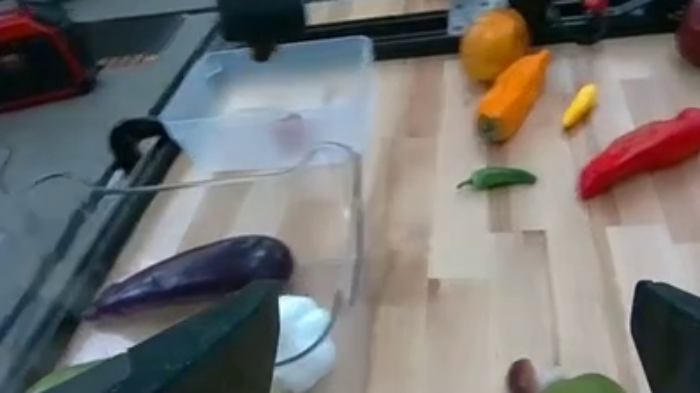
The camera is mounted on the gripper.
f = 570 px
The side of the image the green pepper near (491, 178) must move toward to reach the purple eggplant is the left.
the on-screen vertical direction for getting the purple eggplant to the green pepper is up
